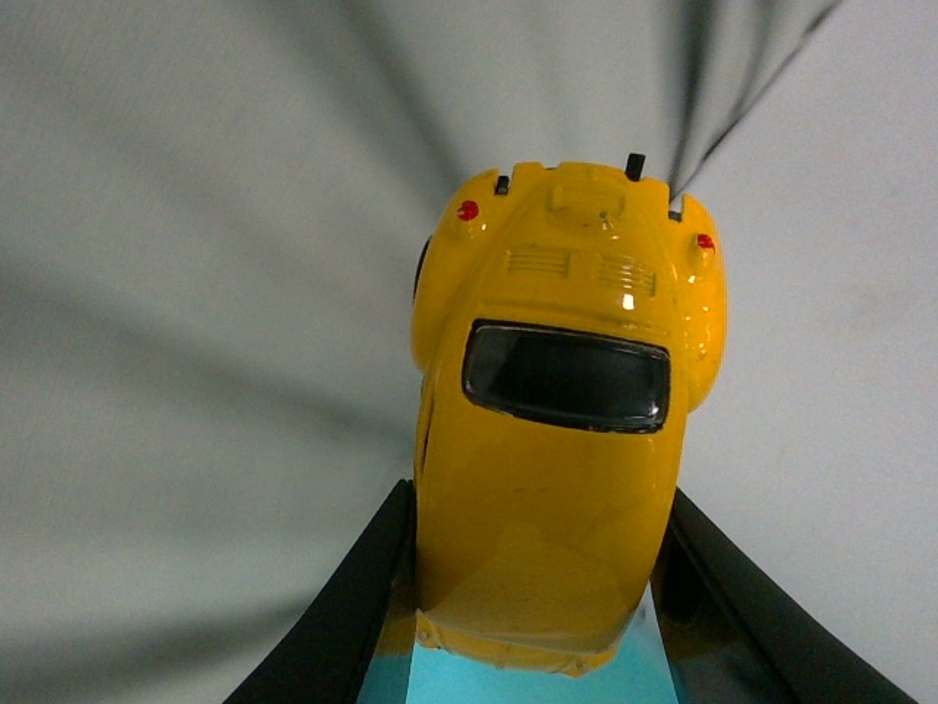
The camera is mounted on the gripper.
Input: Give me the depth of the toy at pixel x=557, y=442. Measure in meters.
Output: About 0.073 meters.
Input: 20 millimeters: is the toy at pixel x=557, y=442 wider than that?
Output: Yes.
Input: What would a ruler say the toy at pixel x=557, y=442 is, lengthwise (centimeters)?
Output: About 7.5 centimeters.
